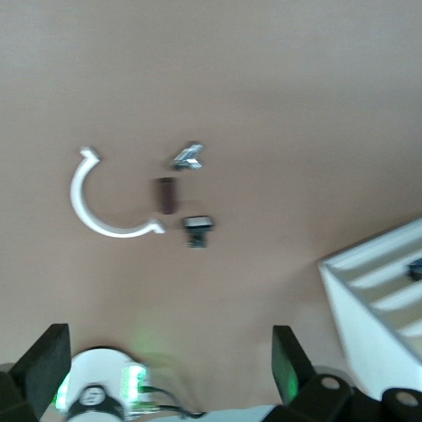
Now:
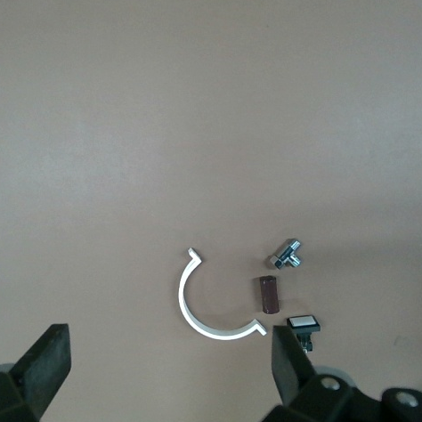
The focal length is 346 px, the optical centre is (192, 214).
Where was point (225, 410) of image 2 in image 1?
[124, 297]
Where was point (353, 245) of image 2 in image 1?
[253, 151]
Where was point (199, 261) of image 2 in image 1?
[97, 159]
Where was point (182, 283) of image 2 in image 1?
[76, 182]
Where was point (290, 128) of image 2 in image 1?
[200, 14]
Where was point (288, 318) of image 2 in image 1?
[185, 218]
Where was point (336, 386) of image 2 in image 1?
on the gripper
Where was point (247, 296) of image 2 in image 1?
[146, 196]
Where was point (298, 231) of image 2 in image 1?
[200, 134]
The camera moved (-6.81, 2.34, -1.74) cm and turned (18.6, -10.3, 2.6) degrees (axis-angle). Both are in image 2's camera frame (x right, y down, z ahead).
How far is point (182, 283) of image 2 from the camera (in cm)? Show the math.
Match in image 1: (76, 182)
Lens distortion: small
Corrected for the turn = (76, 182) rotated by (-18.6, 10.3, -2.6) degrees = (142, 299)
Shift in x = 142 - 182 = -40 px
Pixels from centre = 142 - 192 = -50 px
Depth = (focal length * move right - pixels from centre * move ahead) / shift = (346 * (-6.81) - (-50) * (-1.74)) / (-40) = (-2356.26 - 87) / (-40) = -2443.26 / (-40) = 61.1 cm
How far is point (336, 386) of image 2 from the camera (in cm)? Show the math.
Match in image 1: it moves with the camera, so can't triangulate
Depth: about 10.3 cm
